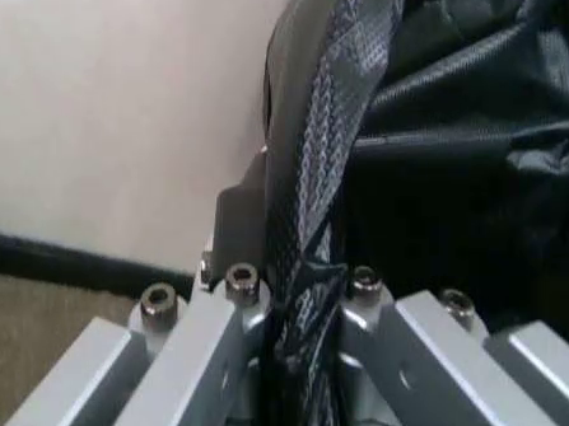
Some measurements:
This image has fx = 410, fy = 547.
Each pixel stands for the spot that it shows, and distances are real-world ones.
| direct distance the spot at x=5, y=335–the spot at x=79, y=41 | 277 millimetres |
| the spot at x=129, y=96 observed depth | 368 millimetres |
| the spot at x=5, y=335 depth value | 436 millimetres |
